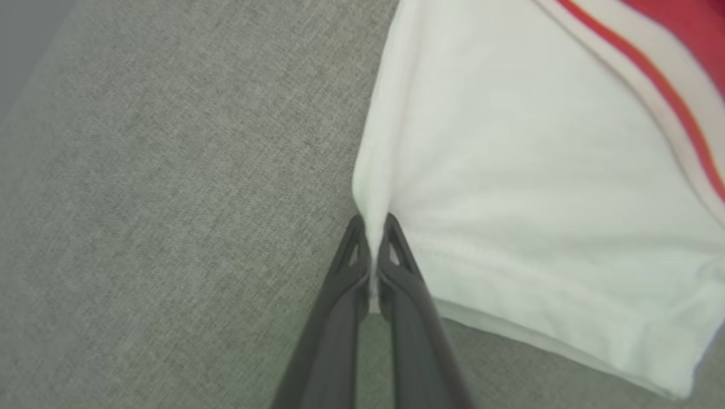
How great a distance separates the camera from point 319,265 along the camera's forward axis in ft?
0.37

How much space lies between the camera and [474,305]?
10.5 centimetres

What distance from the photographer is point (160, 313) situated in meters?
0.12

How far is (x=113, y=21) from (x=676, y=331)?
0.25 meters

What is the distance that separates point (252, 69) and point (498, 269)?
0.373ft

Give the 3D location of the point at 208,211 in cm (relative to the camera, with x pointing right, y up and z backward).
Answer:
(-5.8, -0.3, -12.2)

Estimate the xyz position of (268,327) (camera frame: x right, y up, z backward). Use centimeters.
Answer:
(-3.3, -4.4, -11.5)

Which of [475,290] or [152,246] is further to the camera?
[152,246]

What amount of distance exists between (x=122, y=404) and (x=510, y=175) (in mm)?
167

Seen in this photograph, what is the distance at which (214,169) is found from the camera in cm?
12.3

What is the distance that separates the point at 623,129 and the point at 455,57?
0.06m

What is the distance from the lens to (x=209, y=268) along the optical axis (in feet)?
0.39

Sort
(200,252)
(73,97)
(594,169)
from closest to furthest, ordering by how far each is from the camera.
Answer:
1. (594,169)
2. (200,252)
3. (73,97)

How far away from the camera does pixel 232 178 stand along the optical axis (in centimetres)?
12.1

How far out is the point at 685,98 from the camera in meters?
0.10

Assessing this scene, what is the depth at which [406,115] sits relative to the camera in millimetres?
109

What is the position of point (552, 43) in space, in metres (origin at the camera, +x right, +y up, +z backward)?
(0.063, 0.054, -0.107)

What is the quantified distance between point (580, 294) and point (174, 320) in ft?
0.46

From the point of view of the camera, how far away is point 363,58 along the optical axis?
0.12m

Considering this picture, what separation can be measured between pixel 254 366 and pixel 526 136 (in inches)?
4.77

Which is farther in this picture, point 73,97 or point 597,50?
point 73,97

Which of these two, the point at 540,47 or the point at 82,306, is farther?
the point at 82,306

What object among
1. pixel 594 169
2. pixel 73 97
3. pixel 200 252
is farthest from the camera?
pixel 73 97
